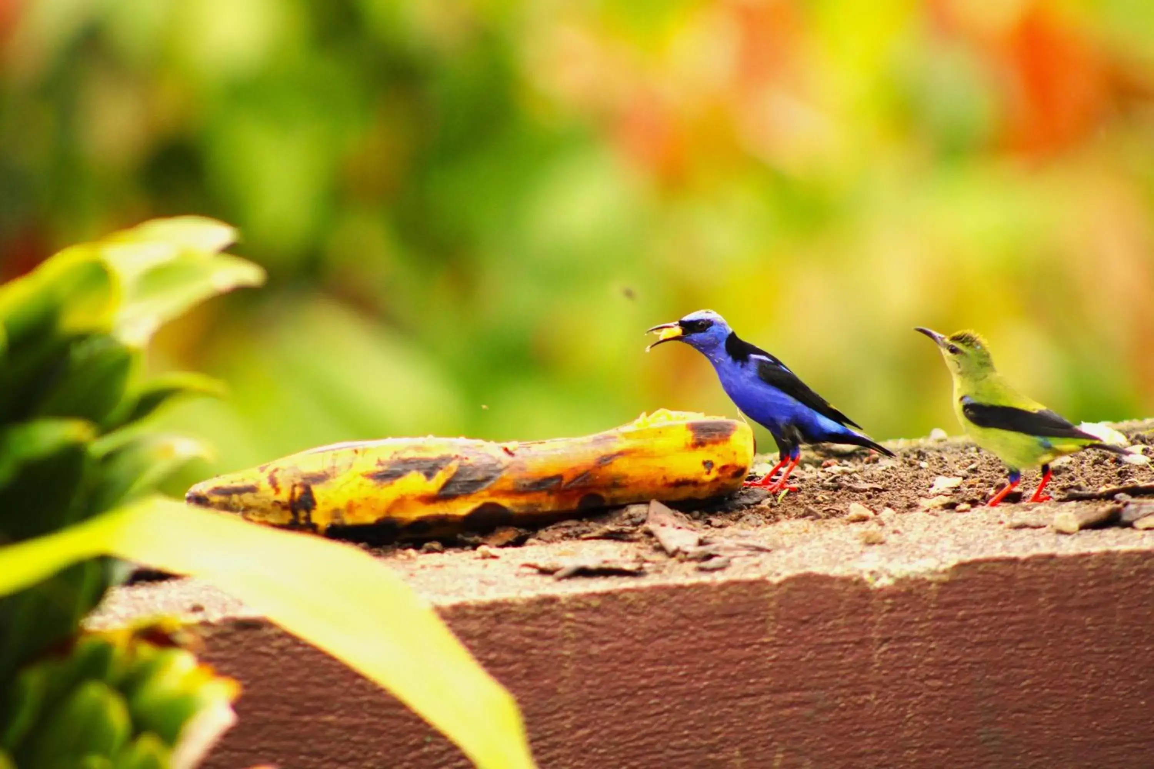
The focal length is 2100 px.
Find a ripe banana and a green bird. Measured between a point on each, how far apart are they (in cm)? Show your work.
Ripe banana: at (486, 478), depth ≈ 76.4 cm
Green bird: at (1006, 415), depth ≈ 74.2 cm
Difference across the image ≈ 18.6 cm
Depth difference = 76.4 - 74.2 = 2.2 cm
Distance = sqrt(difference across the image^2 + depth difference^2) = sqrt(18.6^2 + 2.2^2) = 18.7 cm
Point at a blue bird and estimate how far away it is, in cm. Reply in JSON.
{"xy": [765, 391], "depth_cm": 78.5}
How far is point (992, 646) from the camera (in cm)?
73.3
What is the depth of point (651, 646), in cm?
71.6
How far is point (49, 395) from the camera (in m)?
0.573
